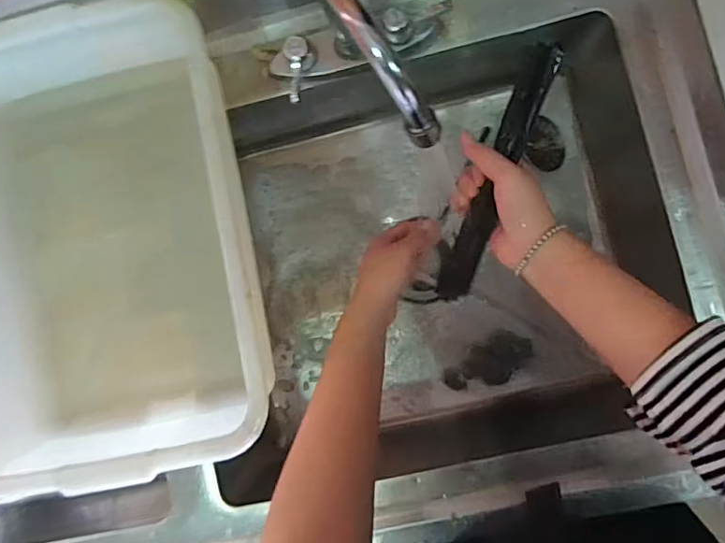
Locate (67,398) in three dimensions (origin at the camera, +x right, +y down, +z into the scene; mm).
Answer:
(-296, 126, 573)

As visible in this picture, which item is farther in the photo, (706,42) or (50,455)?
(50,455)

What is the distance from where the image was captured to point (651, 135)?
19.67 inches

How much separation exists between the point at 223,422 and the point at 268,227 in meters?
0.267

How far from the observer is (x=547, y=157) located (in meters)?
0.665

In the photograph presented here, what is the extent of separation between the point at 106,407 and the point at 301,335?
251 millimetres

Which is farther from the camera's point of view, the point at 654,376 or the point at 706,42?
the point at 706,42

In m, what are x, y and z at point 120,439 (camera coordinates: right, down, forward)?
(-0.239, 0.164, 0.564)

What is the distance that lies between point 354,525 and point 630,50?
0.480m

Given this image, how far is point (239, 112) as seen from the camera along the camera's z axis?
2.333 ft

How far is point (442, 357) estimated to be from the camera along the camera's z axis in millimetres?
717

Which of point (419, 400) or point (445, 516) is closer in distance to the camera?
point (445, 516)

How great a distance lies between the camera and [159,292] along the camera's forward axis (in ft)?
1.966

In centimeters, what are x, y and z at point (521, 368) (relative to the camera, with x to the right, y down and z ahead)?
(20.1, 12.1, 69.3)

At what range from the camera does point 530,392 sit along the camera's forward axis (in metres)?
0.692

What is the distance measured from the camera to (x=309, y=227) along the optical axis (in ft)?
2.443

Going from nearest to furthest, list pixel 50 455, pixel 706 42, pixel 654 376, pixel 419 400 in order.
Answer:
pixel 654 376 < pixel 706 42 < pixel 50 455 < pixel 419 400

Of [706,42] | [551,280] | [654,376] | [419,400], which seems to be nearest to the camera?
[654,376]

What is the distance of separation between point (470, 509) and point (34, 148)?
0.557 meters

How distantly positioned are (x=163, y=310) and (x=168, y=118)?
0.682 ft

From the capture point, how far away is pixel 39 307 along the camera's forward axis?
0.573m

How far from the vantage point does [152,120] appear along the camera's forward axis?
1.912ft

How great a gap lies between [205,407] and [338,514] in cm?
24.4
